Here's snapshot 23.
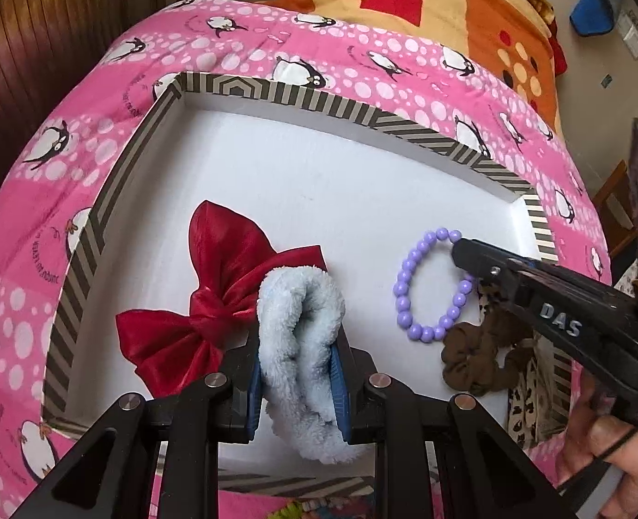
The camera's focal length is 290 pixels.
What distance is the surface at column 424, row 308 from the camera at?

The depth is 0.169 metres.

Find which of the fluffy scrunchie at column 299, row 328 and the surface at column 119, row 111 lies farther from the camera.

It would be the surface at column 119, row 111.

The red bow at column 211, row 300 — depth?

Roughly 0.116 metres.

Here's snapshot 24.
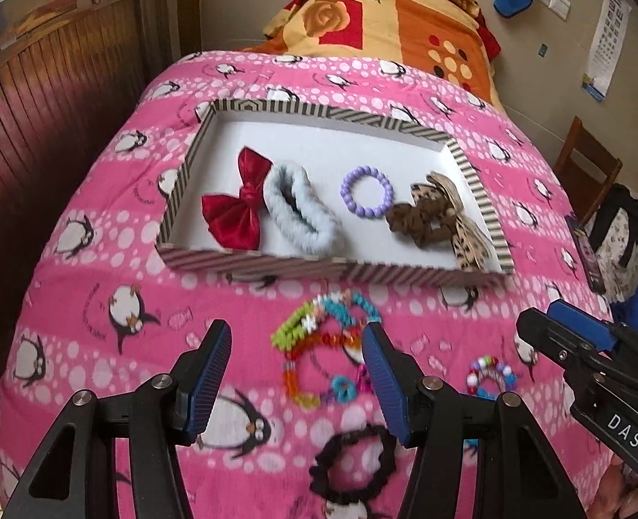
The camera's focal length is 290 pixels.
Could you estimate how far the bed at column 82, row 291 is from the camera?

0.184 metres or so.

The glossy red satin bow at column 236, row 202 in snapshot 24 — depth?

It's 0.235 metres away.

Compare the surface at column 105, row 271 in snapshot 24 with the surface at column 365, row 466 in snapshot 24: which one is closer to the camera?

I'd say the surface at column 365, row 466 in snapshot 24.

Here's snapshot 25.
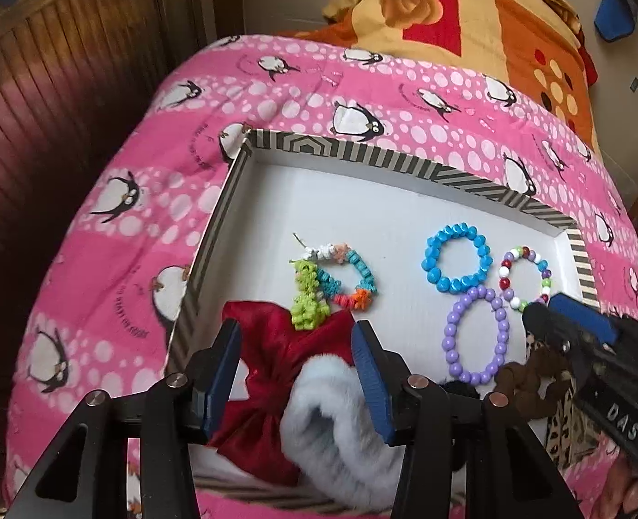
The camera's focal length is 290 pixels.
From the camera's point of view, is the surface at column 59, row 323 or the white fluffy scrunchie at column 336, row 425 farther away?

Probably the surface at column 59, row 323.

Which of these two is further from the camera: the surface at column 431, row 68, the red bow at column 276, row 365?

I think the surface at column 431, row 68.

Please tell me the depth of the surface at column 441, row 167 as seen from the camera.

The depth is 0.197 metres.

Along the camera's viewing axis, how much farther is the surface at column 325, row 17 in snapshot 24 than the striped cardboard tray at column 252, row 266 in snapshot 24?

I'd say 0.222 metres.

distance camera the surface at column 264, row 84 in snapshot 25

The camera is 0.252 metres from the surface at column 264, row 84 in snapshot 25.

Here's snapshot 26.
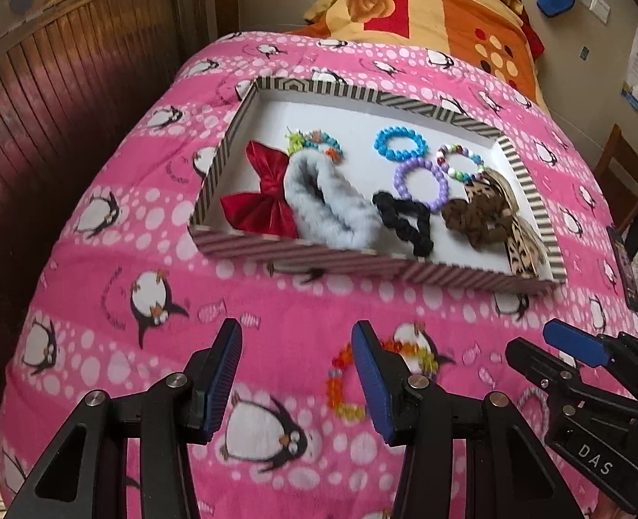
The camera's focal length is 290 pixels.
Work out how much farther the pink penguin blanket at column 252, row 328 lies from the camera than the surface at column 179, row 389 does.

I'd say 0.112 metres.

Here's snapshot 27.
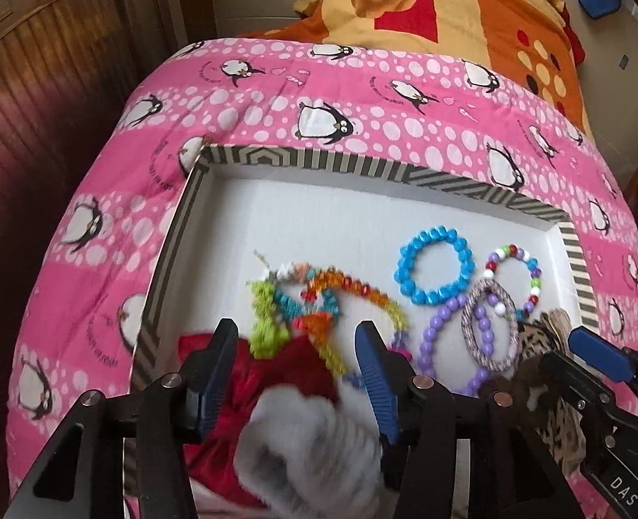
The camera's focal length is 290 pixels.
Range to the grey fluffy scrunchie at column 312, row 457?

Somewhere near 0.092 metres.

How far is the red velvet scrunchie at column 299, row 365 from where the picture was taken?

Looks like 0.137 metres.

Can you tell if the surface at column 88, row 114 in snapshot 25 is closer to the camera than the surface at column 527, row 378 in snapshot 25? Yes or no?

no

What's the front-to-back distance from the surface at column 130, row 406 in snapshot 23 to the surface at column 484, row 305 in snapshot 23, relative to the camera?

0.120 metres, approximately.

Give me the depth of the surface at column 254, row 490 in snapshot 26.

The camera is 0.128 metres from the surface at column 254, row 490 in snapshot 26.

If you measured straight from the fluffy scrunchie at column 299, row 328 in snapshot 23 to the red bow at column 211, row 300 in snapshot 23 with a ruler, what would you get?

Roughly 0.045 metres in a straight line.

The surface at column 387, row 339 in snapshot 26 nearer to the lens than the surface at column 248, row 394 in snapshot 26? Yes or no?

no

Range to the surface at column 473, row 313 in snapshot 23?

0.179 metres or so.

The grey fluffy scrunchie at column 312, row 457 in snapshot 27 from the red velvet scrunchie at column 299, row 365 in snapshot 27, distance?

That's roughly 0.052 metres.

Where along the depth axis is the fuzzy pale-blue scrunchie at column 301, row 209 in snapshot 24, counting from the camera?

Roughly 0.214 metres.

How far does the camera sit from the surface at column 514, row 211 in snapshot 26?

Looks like 0.228 metres.

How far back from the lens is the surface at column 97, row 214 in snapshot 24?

Maybe 0.221 metres.

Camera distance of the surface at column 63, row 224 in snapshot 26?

Roughly 0.291 metres.

